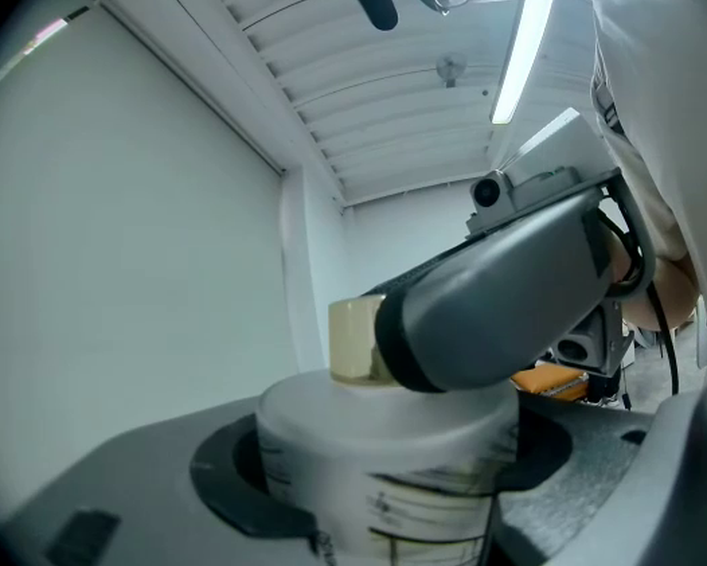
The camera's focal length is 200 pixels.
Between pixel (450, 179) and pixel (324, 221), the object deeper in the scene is pixel (450, 179).
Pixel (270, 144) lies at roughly 153cm from the camera.
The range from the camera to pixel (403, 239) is 259cm.
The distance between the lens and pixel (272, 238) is 156cm.
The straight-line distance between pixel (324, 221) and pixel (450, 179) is 182cm.
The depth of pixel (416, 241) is 254cm.
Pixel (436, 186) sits 257cm from the camera.
